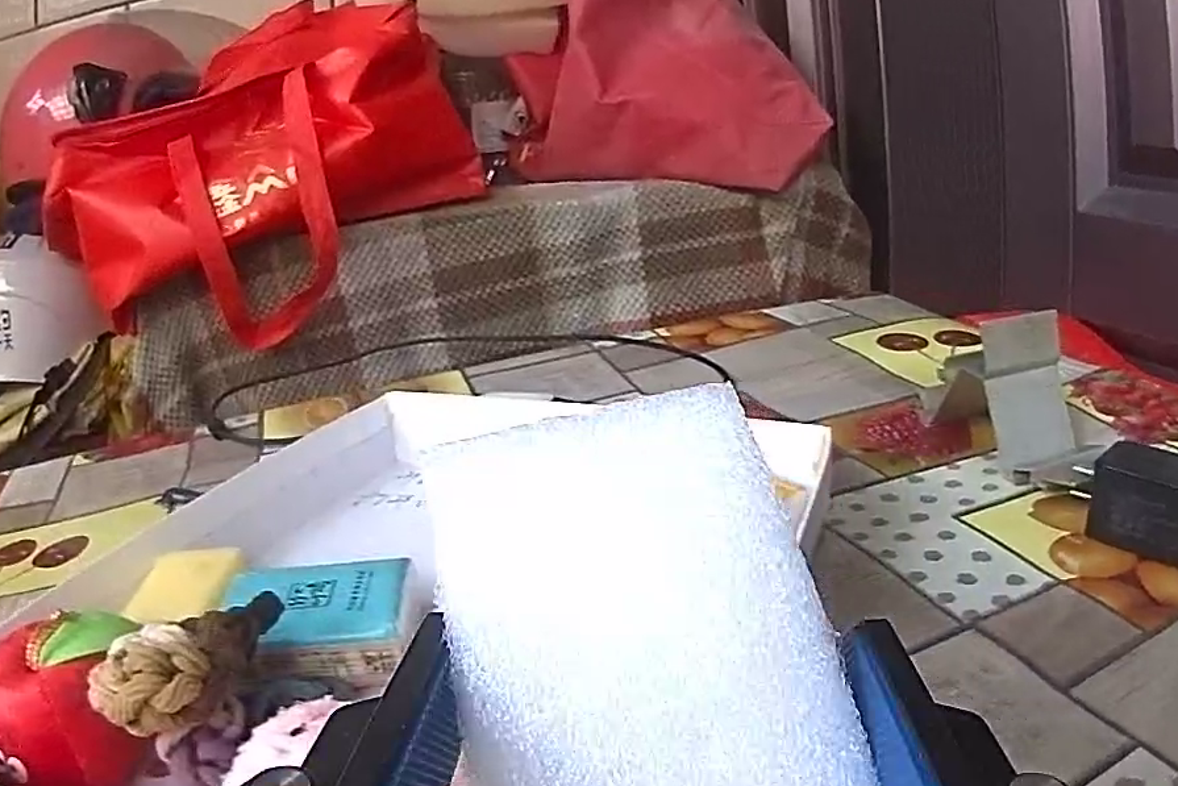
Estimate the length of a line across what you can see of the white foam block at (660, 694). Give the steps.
Real span ≈ 5.2 cm
Endpoints: (464, 736), (840, 656)
Apparent span = √((840 − 464)² + (736 − 656)²) = 384 px
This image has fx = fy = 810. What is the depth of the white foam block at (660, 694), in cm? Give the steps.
Depth = focal length × real span ÷ apparent span = 810 × 5.2 ÷ 384 = 11.0 cm
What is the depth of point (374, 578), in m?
0.27
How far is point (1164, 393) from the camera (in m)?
0.46
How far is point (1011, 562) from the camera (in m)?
0.32
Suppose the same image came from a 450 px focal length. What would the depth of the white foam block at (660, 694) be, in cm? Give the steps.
Depth = focal length × real span ÷ apparent span = 450 × 5.2 ÷ 384 = 6.1 cm
